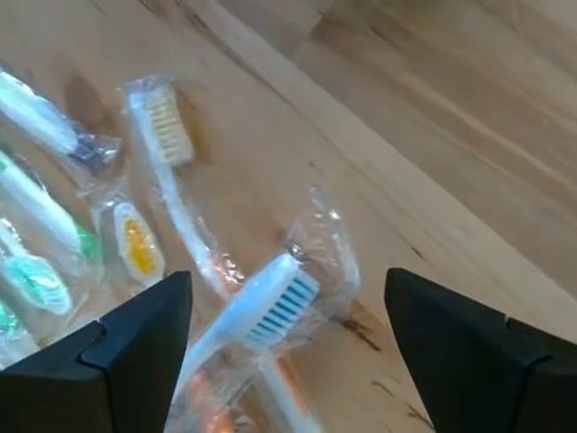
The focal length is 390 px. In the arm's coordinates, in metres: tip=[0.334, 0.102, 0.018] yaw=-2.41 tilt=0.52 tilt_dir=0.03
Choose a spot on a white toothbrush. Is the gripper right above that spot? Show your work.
White toothbrush: at (266, 310)
Spot straight below the gripper: (296, 281)
Error right in the image: about -0.008 m
Error up in the image: about -0.009 m
Image right, in the arm's axes = (cos(yaw), sin(yaw)) = (cos(-2.41), sin(-2.41)) = (-0.744, -0.668)
Image up, in the arm's axes = (-sin(yaw), cos(yaw)) = (0.668, -0.744)
Move = error right * image right + error up * image up = -0.008 * (-0.744, -0.668) + (-0.009) * (0.668, -0.744) = (0.000, 0.012) m
Target = tip + move = (0.334, 0.102) + (0.000, 0.012) = (0.334, 0.114) m
Distance to move = sqrt(0.000^2 + 0.012^2) = 0.012 m
Lined up (within 0.02 m)? 0.012 < 0.02, so yes
